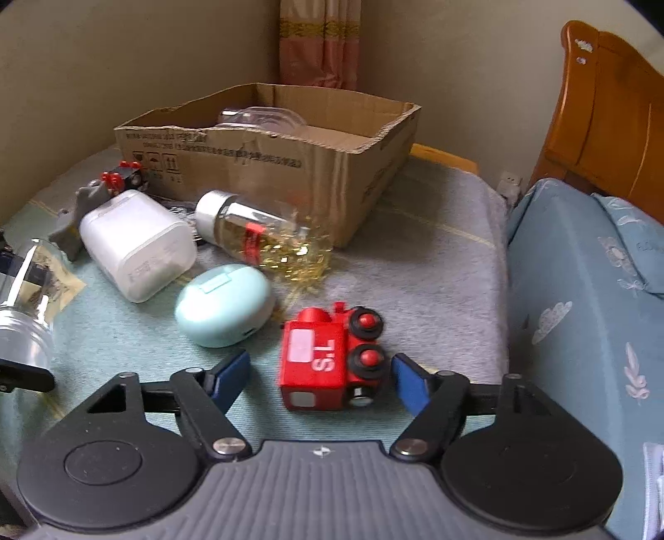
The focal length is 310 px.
Q1. Which has the larger distance to the camera, the blue quilt at <586, 329> or the red toy train at <335, 366>?
A1. The blue quilt, by depth.

Q2. How about the red toy train at <335, 366>, does it exceed 0.8 inches across?
A2. yes

Q3. What's the range from the camera to the cardboard box in inches? Round it.
A3. About 7 inches.

Q4. Between the cardboard box at <330, 169> and the blue quilt at <586, 329>, what's the distance in inches? Round it.
A4. Straight line: 20 inches.

